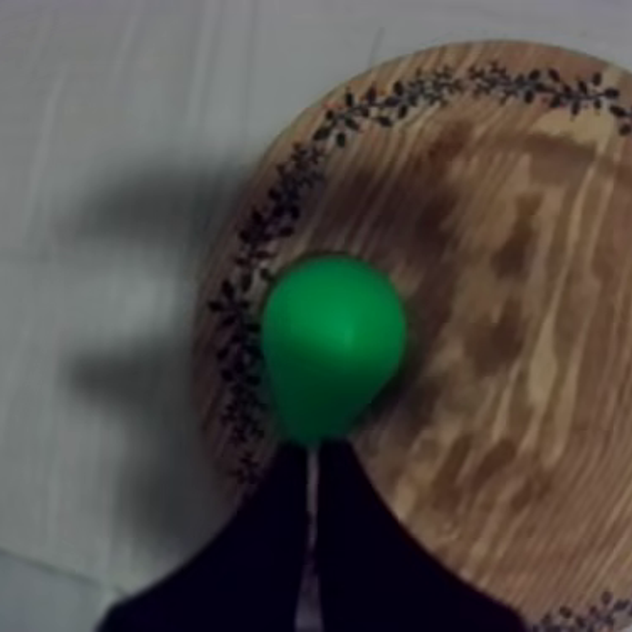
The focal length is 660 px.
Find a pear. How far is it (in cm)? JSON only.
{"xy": [333, 342], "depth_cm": 25.4}
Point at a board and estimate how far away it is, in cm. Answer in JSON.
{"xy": [579, 303], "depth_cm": 30.0}
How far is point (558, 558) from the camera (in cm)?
29.7
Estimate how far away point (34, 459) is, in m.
0.319
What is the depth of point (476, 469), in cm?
30.4
